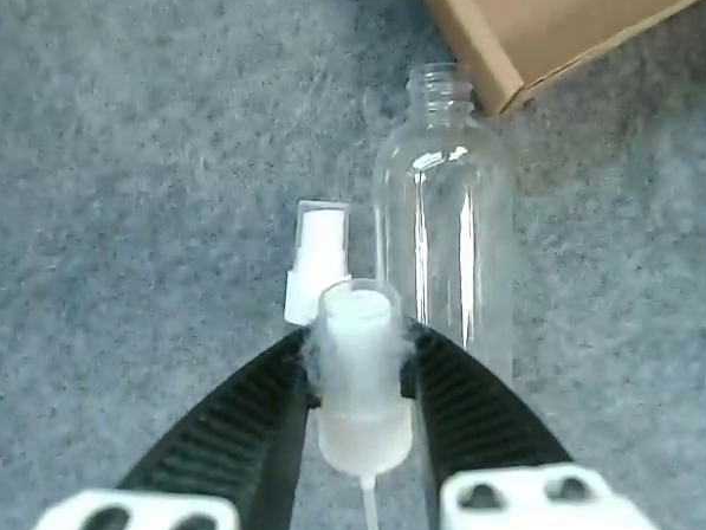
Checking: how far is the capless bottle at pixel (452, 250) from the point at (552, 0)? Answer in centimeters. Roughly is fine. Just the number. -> 8
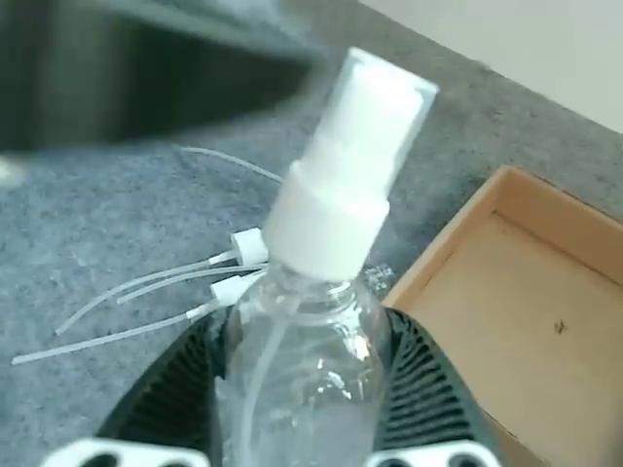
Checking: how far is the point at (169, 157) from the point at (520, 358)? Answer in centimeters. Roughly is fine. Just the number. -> 28
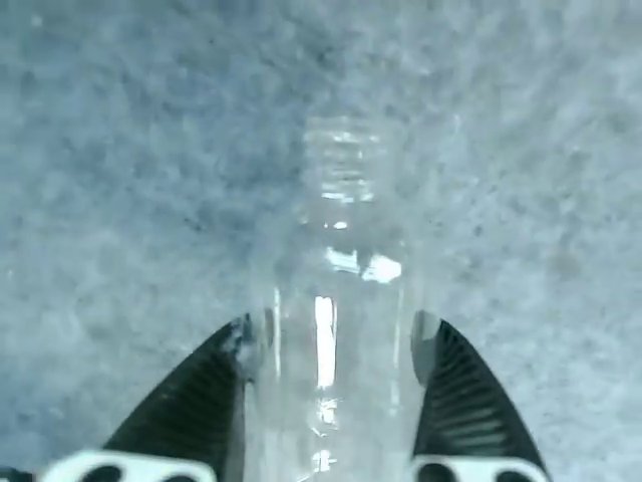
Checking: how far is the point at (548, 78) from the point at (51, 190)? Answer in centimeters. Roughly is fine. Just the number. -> 14
